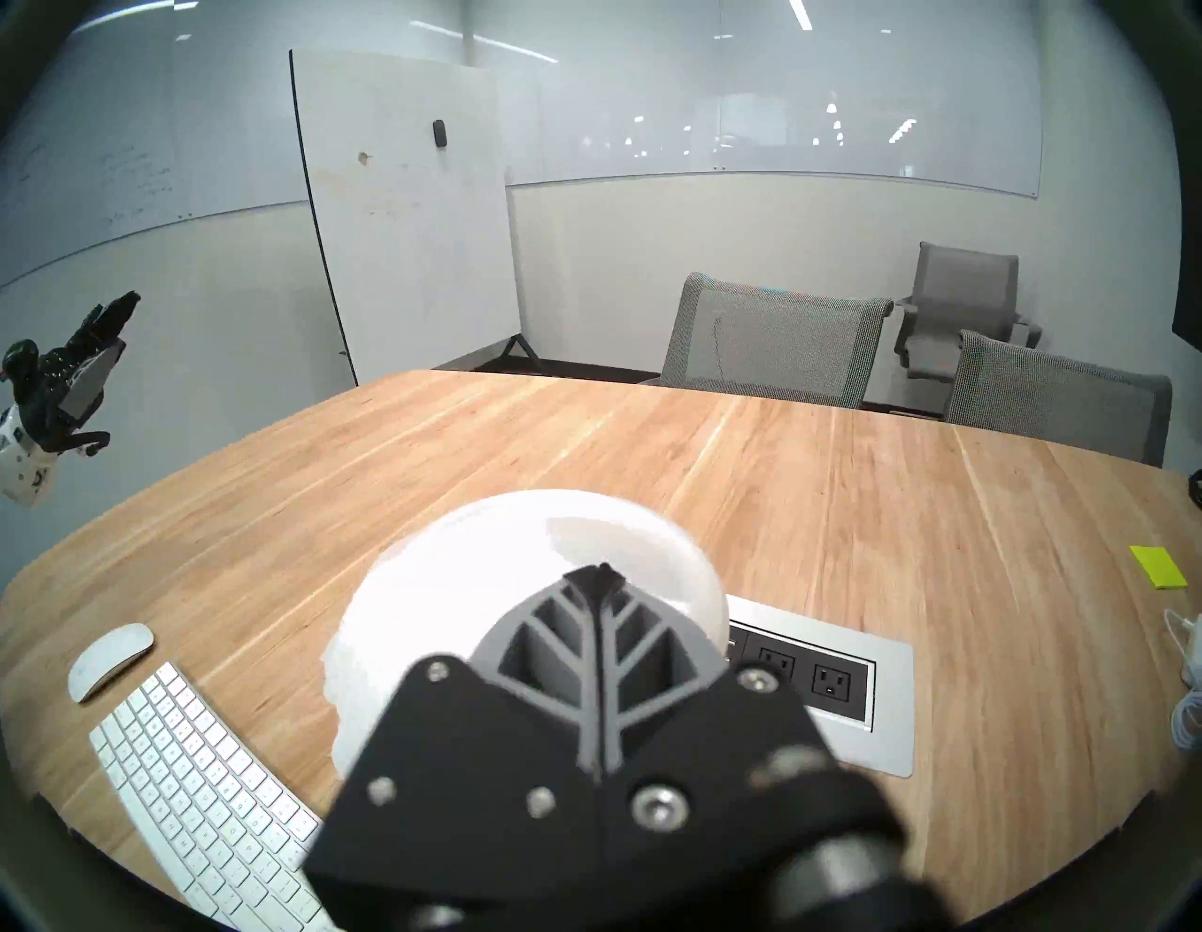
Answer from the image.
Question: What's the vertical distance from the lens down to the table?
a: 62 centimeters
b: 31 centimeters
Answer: b

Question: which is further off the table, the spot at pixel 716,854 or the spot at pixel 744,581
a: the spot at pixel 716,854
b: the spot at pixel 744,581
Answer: a

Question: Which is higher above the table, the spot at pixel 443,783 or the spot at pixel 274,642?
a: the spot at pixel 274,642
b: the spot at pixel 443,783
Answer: b

